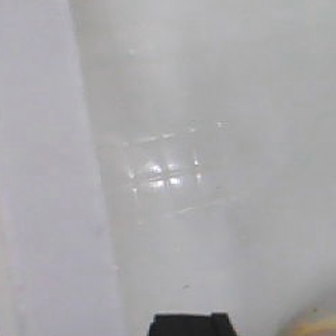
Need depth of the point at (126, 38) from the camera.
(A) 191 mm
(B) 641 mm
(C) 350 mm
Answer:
C
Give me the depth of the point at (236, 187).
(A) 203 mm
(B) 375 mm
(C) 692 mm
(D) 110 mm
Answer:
B
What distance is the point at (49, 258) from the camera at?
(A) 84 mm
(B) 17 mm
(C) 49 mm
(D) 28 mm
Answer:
A
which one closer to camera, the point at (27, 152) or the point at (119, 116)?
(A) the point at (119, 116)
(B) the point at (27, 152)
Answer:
B
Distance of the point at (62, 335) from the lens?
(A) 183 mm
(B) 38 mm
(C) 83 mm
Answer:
C
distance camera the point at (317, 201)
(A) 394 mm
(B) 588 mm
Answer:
A
